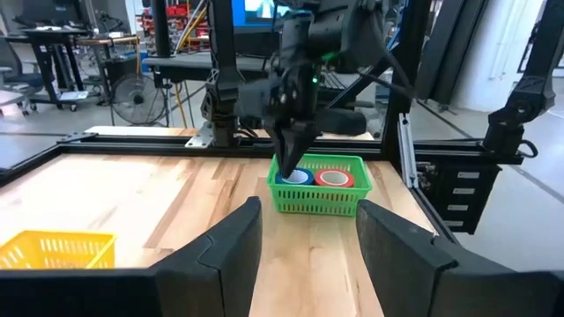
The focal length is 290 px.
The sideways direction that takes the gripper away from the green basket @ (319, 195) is left.
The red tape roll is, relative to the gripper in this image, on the right.
